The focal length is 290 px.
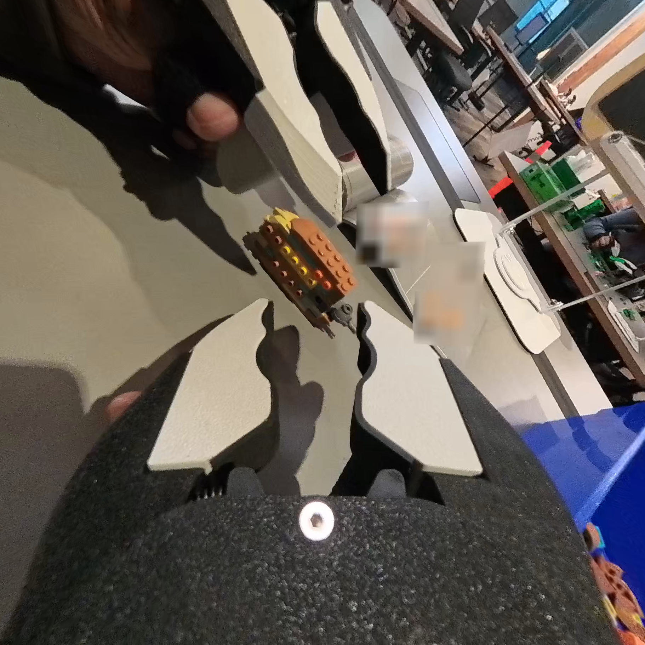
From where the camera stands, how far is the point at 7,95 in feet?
0.476

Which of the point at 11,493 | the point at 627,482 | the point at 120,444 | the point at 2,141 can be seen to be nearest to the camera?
the point at 120,444

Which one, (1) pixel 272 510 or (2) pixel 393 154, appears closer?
(1) pixel 272 510

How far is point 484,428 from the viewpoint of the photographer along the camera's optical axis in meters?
0.072

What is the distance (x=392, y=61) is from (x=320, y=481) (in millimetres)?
696

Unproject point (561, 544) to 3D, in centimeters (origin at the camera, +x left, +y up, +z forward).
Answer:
(-4.3, -4.0, 5.3)

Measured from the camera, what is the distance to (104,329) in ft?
0.431

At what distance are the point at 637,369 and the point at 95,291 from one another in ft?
5.796

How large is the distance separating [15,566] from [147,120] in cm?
23.8

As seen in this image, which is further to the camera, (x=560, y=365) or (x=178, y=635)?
(x=560, y=365)

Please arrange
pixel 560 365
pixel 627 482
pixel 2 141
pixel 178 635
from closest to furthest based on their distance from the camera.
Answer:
1. pixel 178 635
2. pixel 2 141
3. pixel 627 482
4. pixel 560 365

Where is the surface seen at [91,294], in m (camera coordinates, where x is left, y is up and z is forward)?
(0.111, 0.014, 0.134)

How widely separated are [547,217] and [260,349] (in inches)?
69.07

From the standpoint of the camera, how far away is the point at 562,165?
1.527 metres

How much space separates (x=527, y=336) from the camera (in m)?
0.383

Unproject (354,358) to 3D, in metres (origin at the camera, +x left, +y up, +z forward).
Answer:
(-0.023, -0.026, 0.209)

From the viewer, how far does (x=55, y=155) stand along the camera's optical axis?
0.148 metres

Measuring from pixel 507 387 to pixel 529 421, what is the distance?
41mm

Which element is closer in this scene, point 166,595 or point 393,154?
point 166,595

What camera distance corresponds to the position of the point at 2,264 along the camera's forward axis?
11.9 cm

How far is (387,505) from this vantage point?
53 mm

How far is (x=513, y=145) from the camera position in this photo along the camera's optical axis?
3.331 meters

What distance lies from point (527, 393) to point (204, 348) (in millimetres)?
368
